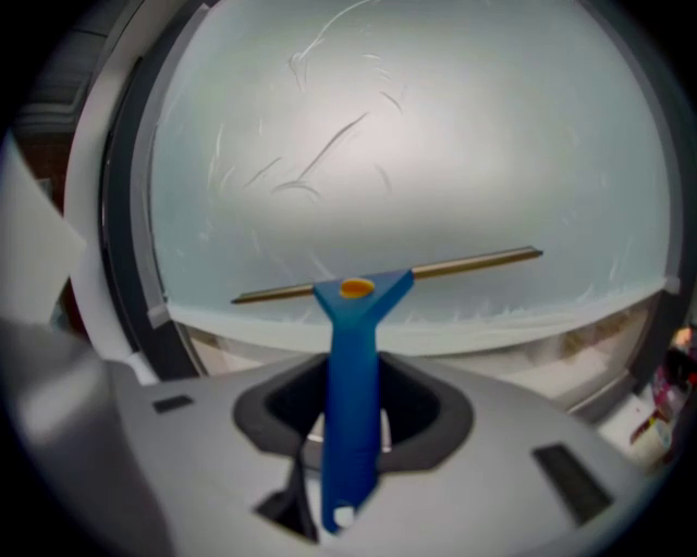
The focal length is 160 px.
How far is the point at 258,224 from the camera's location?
6.93 inches

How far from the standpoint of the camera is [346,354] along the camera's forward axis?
10.0 cm

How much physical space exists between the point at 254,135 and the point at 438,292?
280mm

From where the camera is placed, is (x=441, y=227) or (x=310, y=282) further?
(x=310, y=282)

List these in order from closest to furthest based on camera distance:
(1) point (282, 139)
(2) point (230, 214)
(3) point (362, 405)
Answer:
(3) point (362, 405), (1) point (282, 139), (2) point (230, 214)

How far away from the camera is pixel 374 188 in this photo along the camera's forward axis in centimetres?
14.1

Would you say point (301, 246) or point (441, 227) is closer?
point (441, 227)

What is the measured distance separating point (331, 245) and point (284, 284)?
0.078 m

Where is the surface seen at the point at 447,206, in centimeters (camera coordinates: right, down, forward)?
(8.7, -6.3, 13.1)

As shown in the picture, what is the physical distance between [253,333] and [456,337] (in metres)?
0.286

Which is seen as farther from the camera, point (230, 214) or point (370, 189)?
point (230, 214)

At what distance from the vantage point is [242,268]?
0.199 m

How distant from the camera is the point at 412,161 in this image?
0.127 metres

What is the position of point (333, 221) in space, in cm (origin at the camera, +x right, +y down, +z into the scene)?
(-1.8, -5.3, 15.7)

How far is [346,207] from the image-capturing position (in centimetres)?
15.1

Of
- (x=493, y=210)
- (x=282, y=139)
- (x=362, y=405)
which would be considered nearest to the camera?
(x=362, y=405)

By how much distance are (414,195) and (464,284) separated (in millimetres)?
101

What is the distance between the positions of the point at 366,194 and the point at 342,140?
60mm

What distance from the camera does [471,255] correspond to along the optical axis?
137mm

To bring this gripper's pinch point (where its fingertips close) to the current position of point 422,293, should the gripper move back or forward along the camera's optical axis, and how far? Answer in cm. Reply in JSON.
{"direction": "forward", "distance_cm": 5.1}

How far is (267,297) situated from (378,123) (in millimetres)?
223

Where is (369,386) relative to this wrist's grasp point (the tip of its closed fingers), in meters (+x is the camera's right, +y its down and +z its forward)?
(0.018, 0.016, -0.019)

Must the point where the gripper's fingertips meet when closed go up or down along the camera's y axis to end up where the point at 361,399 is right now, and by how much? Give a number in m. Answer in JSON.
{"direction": "down", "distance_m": 0.020}

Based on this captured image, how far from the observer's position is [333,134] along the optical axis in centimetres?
13.2

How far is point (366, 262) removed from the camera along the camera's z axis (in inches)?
6.36

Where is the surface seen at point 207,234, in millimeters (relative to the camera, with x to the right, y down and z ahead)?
(-222, -62, 200)

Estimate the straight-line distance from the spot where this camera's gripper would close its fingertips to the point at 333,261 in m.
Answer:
0.092
